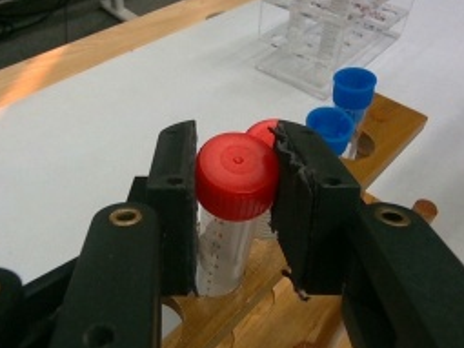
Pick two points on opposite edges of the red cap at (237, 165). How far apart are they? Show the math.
Physical size ~ 2.1 cm
Edge pixels: (237, 133), (237, 221)
Size in pixels = 221 - 133 = 88 px
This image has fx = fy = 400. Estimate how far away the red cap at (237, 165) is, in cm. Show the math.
Depth = focal length * physical size / size in pixels = 400 * 2.1 / 88 = 9.5 cm
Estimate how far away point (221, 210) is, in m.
0.091
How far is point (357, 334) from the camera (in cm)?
6.8
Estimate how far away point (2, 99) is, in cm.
39.1
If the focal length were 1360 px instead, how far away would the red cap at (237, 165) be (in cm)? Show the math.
Depth = focal length * physical size / size in pixels = 1360 * 2.1 / 88 = 32.5 cm
